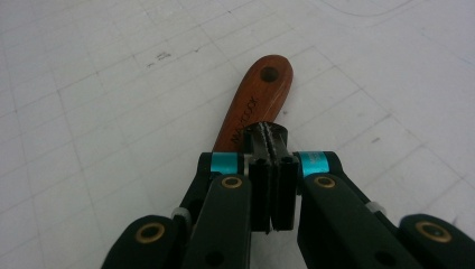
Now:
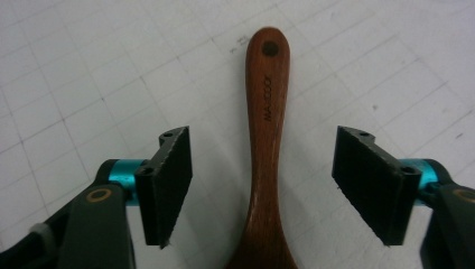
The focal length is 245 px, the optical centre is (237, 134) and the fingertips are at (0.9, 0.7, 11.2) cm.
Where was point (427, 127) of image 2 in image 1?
[340, 131]
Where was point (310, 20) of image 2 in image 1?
[230, 36]
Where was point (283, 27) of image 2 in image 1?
[202, 43]
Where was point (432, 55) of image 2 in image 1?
[349, 62]
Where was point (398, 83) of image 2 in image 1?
[311, 89]
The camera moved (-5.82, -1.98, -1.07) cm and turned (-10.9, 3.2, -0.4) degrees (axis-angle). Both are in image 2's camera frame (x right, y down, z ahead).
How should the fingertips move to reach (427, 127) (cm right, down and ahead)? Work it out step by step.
Same point in image 1: (340, 131)
Lens distortion: small
Corrected for the turn = (340, 131) rotated by (10.9, -3.2, 0.4) degrees = (326, 85)
Shift in x = 326 - 427 = -101 px
Pixels from centre = 326 - 237 = 89 px
Depth = (focal length × move right - pixels from centre × move ahead) / shift = (245 × (-5.82) - 89 × (-1.07)) / (-101) = (-1425.9 - (-95.23)) / (-101) = -1330.67 / (-101) = 13.2 cm
Right of the camera ≈ 10.4 cm
Down from the camera ≈ -0.4 cm
From the fingertips = (right, down, depth) - fingertips = (10.4, -0.4, 13.2) - (0.9, 0.7, 11.2) = (9.5, -1.1, 2.0) cm
Between the fingers? no
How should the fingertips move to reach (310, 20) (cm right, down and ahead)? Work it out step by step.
Same point in image 1: (230, 36)
Lens distortion: small
Corrected for the turn = (230, 36) rotated by (10.9, -3.2, 0.4) degrees = (216, -24)
Shift in x = 216 - 310 = -94 px
Pixels from centre = 216 - 237 = -21 px
Depth = (focal length × move right - pixels from centre × move ahead) / shift = (245 × (-5.82) - (-21) × (-1.07)) / (-94) = (-1425.9 - 22.47) / (-94) = -1448.37 / (-94) = 15.4 cm
Right of the camera = (x - centre x) × depth / focal length = (310 - 237) × 15.4 / 245 = 4.6 cm
Down from the camera = (y - centre y) × depth / focal length = (20 - 134) × 15.4 / 245 = -7.2 cm
From the fingertips = (right, down, depth) - fingertips = (4.6, -7.2, 15.4) - (0.9, 0.7, 11.2) = (3.7, -7.9, 4.2) cm
Between the fingers? no
